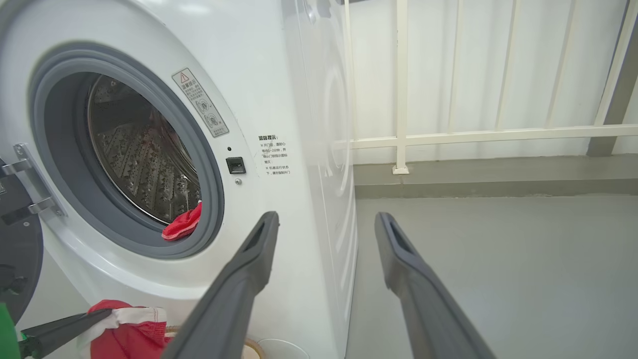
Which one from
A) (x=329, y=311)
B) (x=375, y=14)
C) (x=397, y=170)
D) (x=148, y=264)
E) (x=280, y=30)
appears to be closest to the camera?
(x=280, y=30)

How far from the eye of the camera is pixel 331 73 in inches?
14.65

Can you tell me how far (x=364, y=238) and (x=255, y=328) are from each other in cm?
48.3

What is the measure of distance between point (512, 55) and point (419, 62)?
322 millimetres

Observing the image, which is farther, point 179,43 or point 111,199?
point 111,199

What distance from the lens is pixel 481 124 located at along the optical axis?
3.238 feet

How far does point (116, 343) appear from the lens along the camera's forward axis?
273 millimetres

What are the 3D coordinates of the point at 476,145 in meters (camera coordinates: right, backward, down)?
(0.706, -1.063, -0.136)

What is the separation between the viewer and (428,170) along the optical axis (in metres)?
1.090

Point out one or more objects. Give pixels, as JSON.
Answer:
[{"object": "washing machine door", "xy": [20, 269]}]

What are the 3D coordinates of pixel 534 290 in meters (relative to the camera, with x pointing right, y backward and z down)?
(0.524, -0.559, 0.277)

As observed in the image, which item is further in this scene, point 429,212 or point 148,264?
point 429,212

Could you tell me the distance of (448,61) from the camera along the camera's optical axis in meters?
0.913

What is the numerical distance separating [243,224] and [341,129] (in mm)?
237

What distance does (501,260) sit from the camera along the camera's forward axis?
2.164 ft

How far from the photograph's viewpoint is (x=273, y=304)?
14.80 inches

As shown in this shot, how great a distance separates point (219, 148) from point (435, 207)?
87.1cm

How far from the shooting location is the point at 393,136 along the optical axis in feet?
3.378
